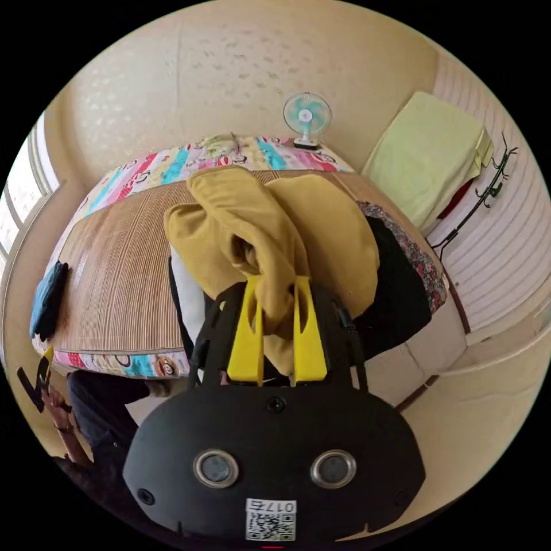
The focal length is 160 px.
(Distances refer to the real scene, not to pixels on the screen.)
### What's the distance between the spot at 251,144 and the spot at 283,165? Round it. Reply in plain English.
I get 45 centimetres.

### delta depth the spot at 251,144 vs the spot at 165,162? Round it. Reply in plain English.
Around 18 centimetres deeper.

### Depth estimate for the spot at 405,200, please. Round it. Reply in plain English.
Somewhere near 107 centimetres.

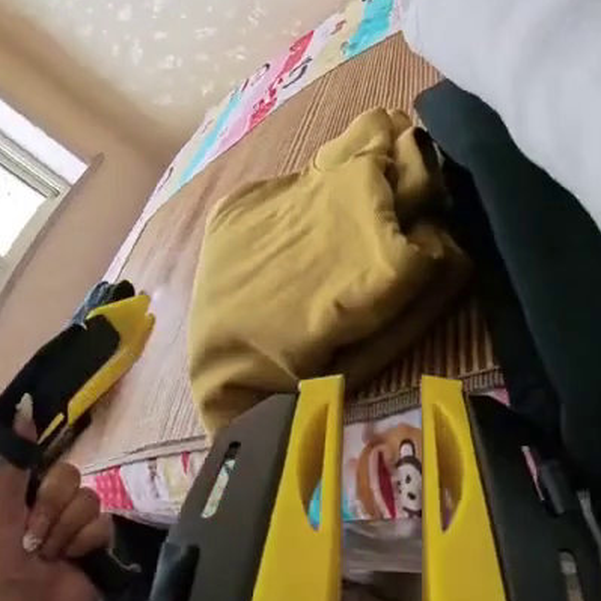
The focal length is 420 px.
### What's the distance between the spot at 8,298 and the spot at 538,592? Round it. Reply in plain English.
I get 176 centimetres.

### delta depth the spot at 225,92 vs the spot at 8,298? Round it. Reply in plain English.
Around 26 centimetres deeper.

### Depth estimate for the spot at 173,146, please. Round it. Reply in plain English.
Somewhere near 190 centimetres.

